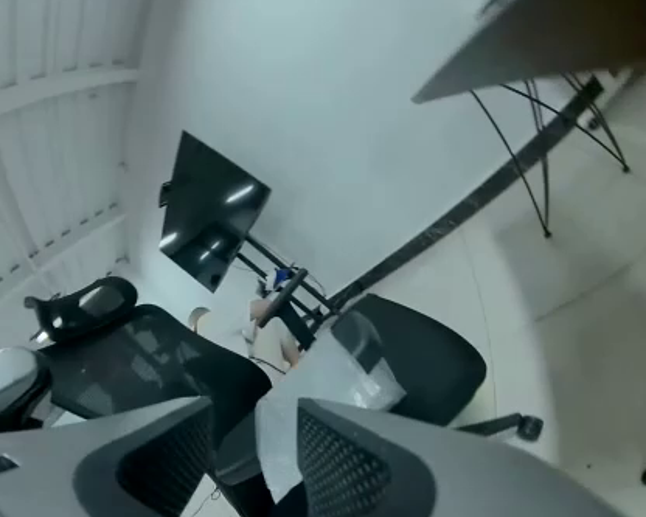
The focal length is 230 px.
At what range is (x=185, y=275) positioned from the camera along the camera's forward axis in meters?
2.525

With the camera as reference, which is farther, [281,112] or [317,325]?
[317,325]

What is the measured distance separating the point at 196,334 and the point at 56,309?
40.8cm

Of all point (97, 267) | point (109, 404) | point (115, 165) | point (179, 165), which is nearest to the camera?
point (109, 404)

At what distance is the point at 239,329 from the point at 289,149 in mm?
1149

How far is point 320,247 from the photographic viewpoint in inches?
69.39

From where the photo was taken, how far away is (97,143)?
1437 millimetres

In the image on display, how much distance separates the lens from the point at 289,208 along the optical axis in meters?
1.667

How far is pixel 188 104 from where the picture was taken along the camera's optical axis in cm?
139.4

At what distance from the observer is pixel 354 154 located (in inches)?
53.48

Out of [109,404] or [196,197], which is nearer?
[109,404]

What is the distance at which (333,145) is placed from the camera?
135.9 centimetres

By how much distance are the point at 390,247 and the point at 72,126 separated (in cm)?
269.5

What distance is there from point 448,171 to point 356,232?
2.182ft

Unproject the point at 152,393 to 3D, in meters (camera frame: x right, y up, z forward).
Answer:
(-0.366, -0.305, 0.377)

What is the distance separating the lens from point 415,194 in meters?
1.382

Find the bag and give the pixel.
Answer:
(362, 351)

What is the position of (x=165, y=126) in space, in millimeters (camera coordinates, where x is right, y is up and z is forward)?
(-1234, 1154, 1532)
